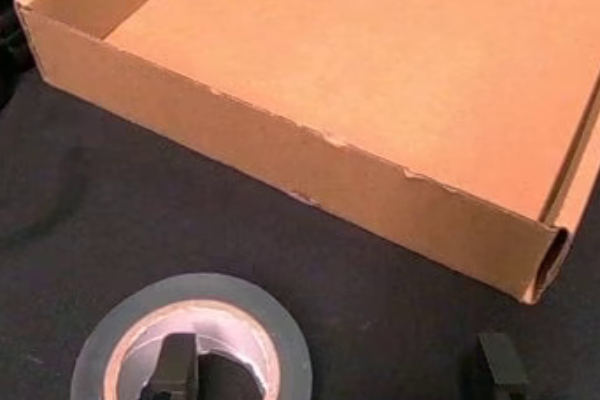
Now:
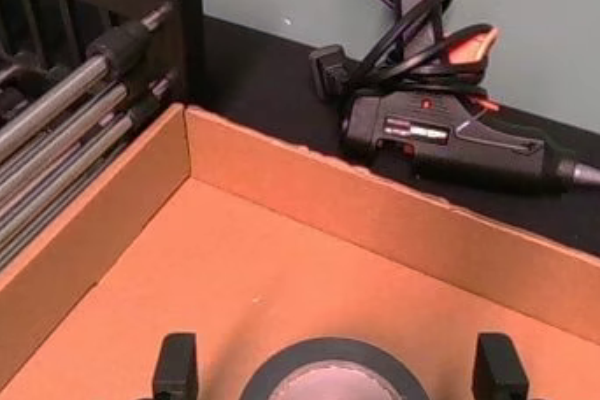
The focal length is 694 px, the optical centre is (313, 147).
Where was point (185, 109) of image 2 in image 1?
out of view
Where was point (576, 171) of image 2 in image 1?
out of view
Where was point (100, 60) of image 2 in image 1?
out of view
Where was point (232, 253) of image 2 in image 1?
out of view
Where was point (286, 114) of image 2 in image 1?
out of view
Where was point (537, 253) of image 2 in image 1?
out of view
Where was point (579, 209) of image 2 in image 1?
out of view
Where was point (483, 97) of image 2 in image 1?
out of view
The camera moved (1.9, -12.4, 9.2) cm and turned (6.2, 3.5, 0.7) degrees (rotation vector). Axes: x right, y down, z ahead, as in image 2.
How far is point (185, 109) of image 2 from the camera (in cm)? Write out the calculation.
Same point in image 1: out of view, so can't triangulate
Depth by eye ~ 28.0 cm
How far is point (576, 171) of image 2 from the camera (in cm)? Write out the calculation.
Same point in image 1: out of view, so can't triangulate
Depth by eye ~ 29.7 cm
